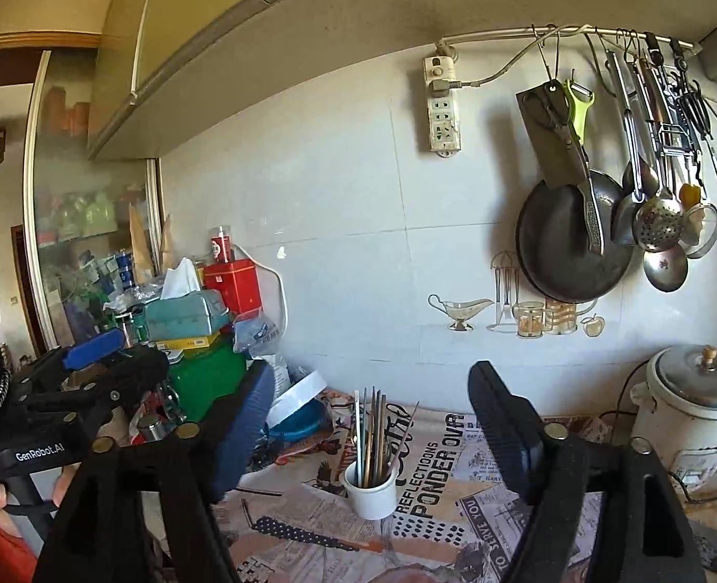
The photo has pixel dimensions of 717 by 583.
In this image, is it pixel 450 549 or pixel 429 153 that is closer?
pixel 450 549

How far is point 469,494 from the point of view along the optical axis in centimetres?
48.3

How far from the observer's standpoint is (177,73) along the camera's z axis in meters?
0.444

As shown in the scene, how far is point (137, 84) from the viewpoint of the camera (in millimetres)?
475

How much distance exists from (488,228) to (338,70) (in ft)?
1.580

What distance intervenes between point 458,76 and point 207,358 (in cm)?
80.0

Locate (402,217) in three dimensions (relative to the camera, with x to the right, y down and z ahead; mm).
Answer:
(88, -150, 631)

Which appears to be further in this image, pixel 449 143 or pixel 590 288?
pixel 449 143

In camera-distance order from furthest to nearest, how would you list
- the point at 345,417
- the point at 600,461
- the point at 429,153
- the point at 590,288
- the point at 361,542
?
the point at 345,417 → the point at 429,153 → the point at 590,288 → the point at 361,542 → the point at 600,461

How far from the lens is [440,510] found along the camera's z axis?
1.509 ft

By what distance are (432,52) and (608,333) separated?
67.0cm

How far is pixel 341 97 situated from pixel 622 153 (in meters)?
0.594

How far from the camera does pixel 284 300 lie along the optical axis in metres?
0.823

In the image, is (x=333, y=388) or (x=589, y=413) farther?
(x=333, y=388)

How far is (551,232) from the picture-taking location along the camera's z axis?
0.442m

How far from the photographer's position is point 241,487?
56.2cm

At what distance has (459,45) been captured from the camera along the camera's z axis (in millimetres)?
470

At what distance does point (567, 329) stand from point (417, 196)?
40.5 centimetres

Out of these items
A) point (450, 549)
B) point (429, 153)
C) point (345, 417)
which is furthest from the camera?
point (345, 417)

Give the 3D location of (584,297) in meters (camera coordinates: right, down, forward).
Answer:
(0.401, 0.014, 0.467)

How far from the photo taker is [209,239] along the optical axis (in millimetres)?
904

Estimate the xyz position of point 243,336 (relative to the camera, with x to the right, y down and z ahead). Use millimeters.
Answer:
(-263, 104, 699)

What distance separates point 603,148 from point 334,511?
2.741ft
